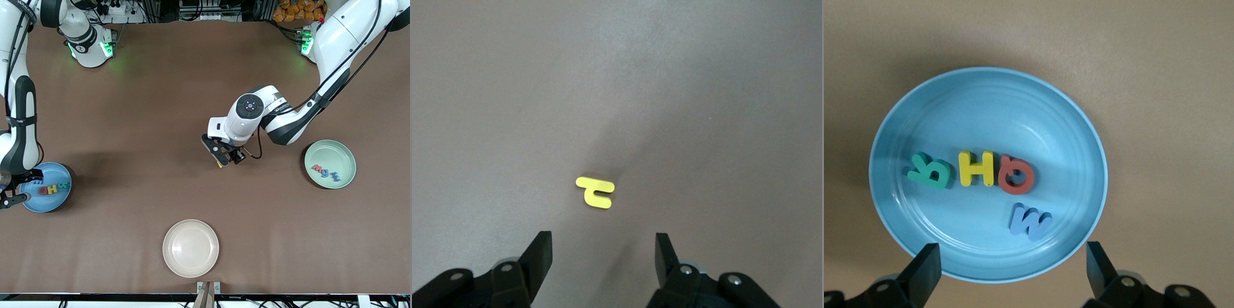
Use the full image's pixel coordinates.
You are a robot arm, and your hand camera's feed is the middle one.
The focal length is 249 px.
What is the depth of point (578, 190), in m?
0.222
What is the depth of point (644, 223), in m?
0.228
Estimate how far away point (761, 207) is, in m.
0.236
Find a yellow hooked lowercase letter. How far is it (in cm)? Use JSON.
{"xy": [590, 196], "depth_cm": 21.6}
